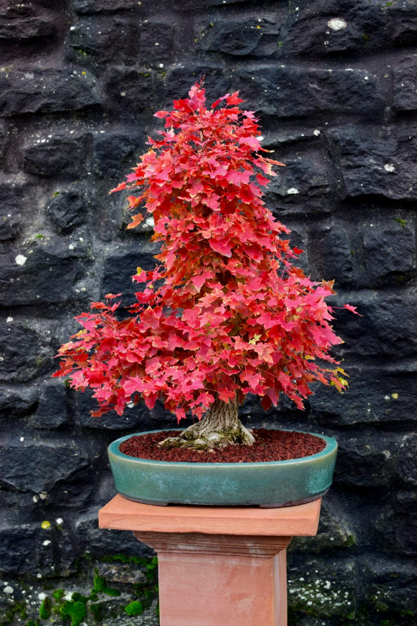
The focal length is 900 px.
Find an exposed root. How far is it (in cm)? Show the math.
Position in the image: (213, 431)
Edges: (158, 444), (240, 423)
Apparent span = sqrt((240 - 158)**2 + (444 - 423)**2) = 85 px
Real span ~ 17.1 cm
Depth = focal length * real span / apparent span = 900 * 17.1 / 85 = 181.1 cm
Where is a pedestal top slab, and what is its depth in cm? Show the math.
Position in the image: (209, 519)
Edges: (98, 515), (318, 520)
Apparent span = sqrt((318 - 98)**2 + (520 - 515)**2) = 220 px
Real span ~ 39.7 cm
Depth = focal length * real span / apparent span = 900 * 39.7 / 220 = 162.4 cm
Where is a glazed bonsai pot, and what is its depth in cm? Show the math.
Position in the image: (224, 479)
Edges: (116, 479), (331, 479)
Apparent span = 331 - 116 = 215 px
Real span ~ 39.3 cm
Depth = focal length * real span / apparent span = 900 * 39.3 / 215 = 164.5 cm
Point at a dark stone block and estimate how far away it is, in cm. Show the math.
Position in the image: (308, 91)
Edges: (236, 83), (381, 95)
Apparent span = sqrt((381 - 236)**2 + (95 - 83)**2) = 145 px
Real span ~ 35.1 cm
Depth = focal length * real span / apparent span = 900 * 35.1 / 145 = 217.9 cm
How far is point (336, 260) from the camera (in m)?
2.166
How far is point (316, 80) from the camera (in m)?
2.176
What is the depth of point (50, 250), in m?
2.227
